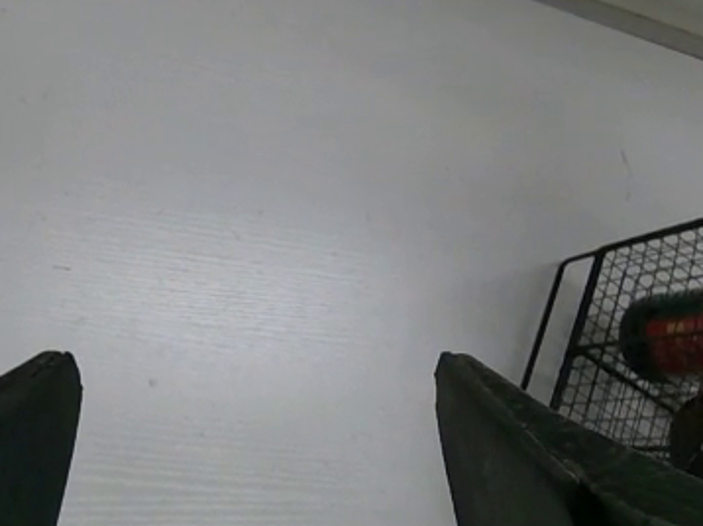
What's the z-distance of pixel 230,411 from the camera? Tell me briefly. Roughly 44.6 cm.
Along the viewing direction, how far away is pixel 89,191? Tell me briefly. Depth: 43.0 cm.
What's the camera depth reading for pixel 462,79? Tell me briefly. Somewhere near 58.4 cm.
Looking at this photo, what's the depth of pixel 540,521? Answer in a sentence. I'd say 8.9 cm.
